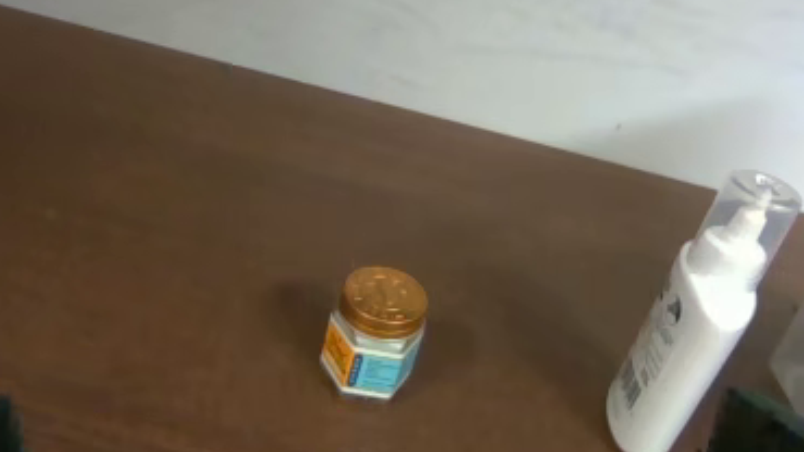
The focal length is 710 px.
**What is the length of the small gold-lidded jar at [374, 333] at its widest or tallest, whichever is longer?
[1] 4 cm
[2] 6 cm**
2

**Looking at this photo, what's the depth of the white bottle at [702, 311]?
[1] 7 cm
[2] 29 cm
[3] 15 cm**
2

**How far back from the lens is the small gold-lidded jar at [374, 333]?
[1] 31 cm
[2] 108 cm
[3] 58 cm
[4] 17 cm**
1

**Would a ruler show the small gold-lidded jar at [374, 333] as wider than 2.5 cm?
[1] No
[2] Yes**
2

